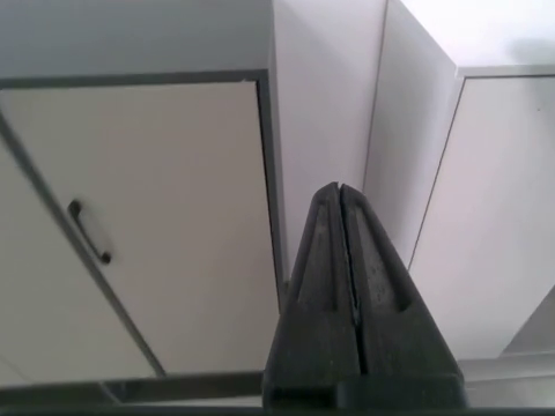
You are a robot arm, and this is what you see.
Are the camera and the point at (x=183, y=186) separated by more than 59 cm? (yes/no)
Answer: no
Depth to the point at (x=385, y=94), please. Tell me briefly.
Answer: Depth: 53.7 cm.
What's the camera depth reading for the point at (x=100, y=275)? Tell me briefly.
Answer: I'd estimate 50.5 cm.
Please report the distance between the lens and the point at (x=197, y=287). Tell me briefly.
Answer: That's 52.6 cm.
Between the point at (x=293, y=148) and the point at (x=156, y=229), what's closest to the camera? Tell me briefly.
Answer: The point at (x=156, y=229), it seems.
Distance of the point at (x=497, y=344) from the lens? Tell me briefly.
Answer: 64.3 cm, roughly.
